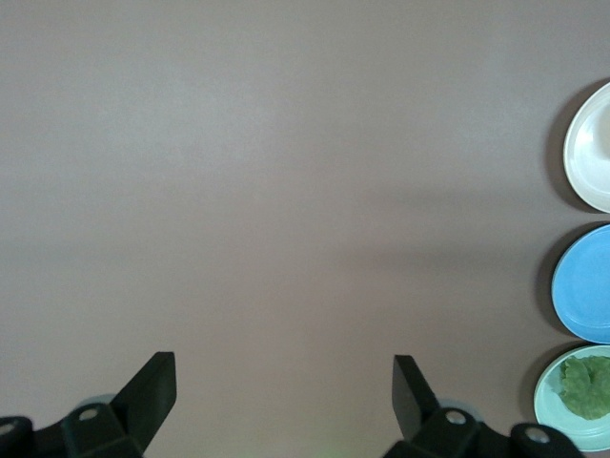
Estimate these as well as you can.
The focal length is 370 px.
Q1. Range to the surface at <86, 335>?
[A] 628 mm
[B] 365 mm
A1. A

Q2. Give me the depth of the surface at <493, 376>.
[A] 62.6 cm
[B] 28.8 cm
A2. A

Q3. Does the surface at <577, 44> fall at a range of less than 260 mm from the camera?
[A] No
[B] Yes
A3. A

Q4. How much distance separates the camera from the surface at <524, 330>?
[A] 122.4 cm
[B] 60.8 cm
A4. B

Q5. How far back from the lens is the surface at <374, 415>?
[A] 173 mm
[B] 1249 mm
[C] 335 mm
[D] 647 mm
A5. D

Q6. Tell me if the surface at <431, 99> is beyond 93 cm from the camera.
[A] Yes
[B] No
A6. B

